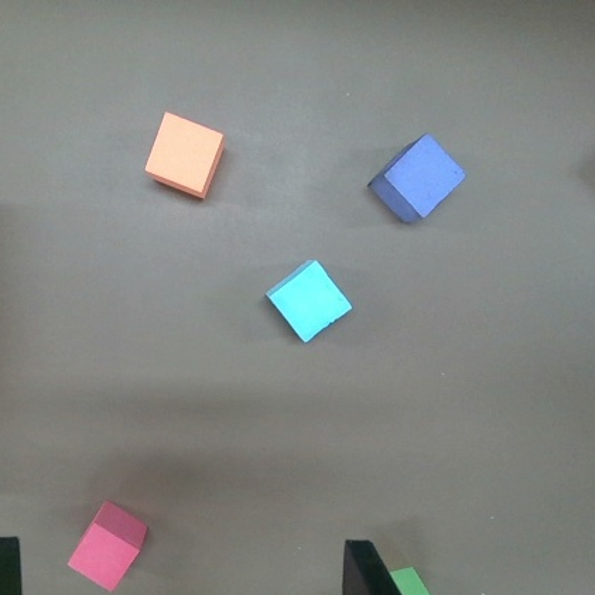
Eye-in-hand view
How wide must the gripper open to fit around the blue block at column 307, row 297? Roughly 5.9 centimetres
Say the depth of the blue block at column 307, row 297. Roughly 54.8 centimetres
